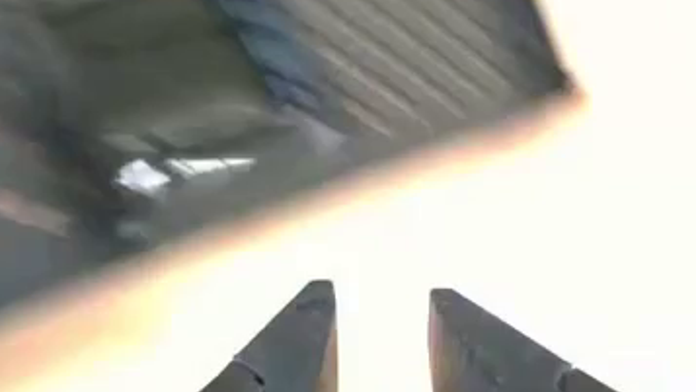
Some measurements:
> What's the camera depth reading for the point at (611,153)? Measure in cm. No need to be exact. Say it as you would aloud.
twenty-five centimetres
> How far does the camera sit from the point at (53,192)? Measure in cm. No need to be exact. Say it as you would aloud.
thirteen centimetres
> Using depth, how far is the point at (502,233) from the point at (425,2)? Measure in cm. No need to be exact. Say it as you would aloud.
eight centimetres
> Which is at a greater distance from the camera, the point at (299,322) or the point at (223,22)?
the point at (223,22)
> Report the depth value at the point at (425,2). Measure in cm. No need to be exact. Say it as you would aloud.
twenty centimetres
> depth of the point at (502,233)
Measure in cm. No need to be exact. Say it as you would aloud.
twenty centimetres
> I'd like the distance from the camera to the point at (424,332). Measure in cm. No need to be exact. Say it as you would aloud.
eighteen centimetres
